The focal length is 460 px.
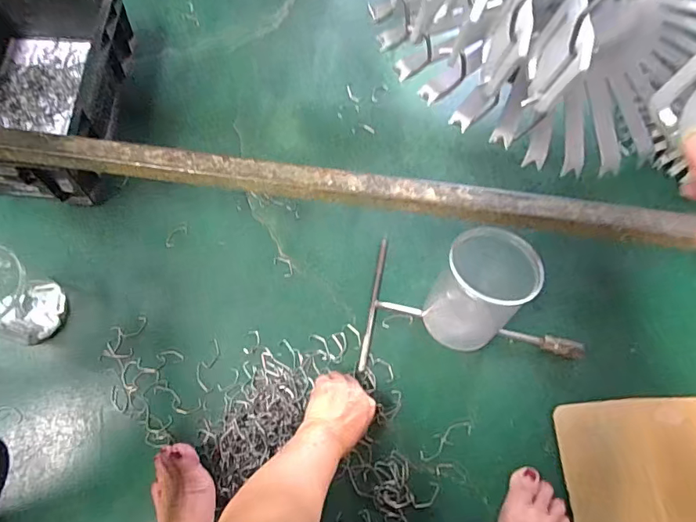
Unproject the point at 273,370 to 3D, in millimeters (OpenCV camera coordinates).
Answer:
(-103, 149, 610)

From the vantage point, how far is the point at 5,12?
2.422 feet

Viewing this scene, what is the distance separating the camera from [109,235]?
645 millimetres

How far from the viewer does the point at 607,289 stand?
681 millimetres

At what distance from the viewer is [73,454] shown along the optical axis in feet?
1.757

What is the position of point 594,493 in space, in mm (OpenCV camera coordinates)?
(300, 290, 615)

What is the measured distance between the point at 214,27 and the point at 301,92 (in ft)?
0.716

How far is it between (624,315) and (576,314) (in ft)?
0.181

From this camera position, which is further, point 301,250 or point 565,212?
point 301,250

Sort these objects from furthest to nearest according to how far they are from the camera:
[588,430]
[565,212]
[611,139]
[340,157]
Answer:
[340,157] > [588,430] > [565,212] > [611,139]

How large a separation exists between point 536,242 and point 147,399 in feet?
1.881

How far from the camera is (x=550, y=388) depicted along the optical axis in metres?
0.655

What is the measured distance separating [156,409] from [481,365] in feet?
1.438

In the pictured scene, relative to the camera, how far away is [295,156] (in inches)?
28.52

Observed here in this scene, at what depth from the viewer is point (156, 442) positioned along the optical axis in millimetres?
559

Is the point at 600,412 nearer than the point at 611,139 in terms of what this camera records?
No

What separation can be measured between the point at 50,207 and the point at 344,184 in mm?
456

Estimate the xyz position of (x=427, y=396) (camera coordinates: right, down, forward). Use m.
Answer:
(0.101, 0.180, 0.627)

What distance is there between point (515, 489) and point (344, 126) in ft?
1.850

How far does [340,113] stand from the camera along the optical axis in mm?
766

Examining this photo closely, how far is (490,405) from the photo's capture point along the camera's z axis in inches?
25.07

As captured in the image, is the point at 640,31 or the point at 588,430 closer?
the point at 640,31

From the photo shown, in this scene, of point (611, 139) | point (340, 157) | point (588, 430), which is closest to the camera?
point (611, 139)
